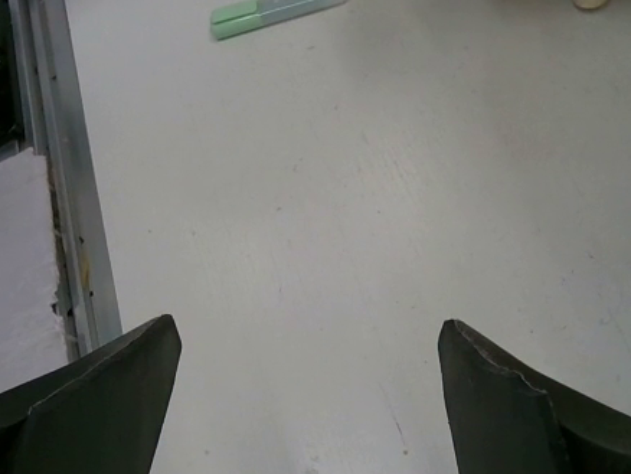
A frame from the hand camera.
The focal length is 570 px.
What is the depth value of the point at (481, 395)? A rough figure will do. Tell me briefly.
The point at (481, 395) has a depth from the camera of 109 mm.
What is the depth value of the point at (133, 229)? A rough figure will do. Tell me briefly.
The point at (133, 229) has a depth from the camera of 432 mm.
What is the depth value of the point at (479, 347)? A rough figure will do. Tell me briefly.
The point at (479, 347) has a depth from the camera of 118 mm.
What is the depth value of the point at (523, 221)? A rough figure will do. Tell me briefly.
The point at (523, 221) has a depth from the camera of 344 mm.
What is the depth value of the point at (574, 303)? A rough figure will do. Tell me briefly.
The point at (574, 303) has a depth from the camera of 314 mm.
